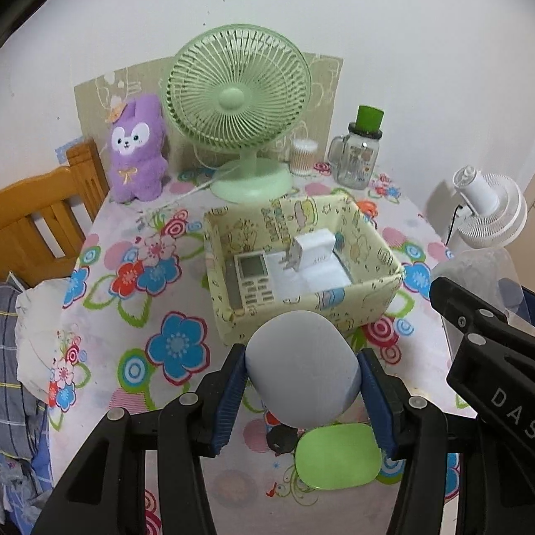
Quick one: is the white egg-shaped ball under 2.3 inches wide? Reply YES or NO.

YES.

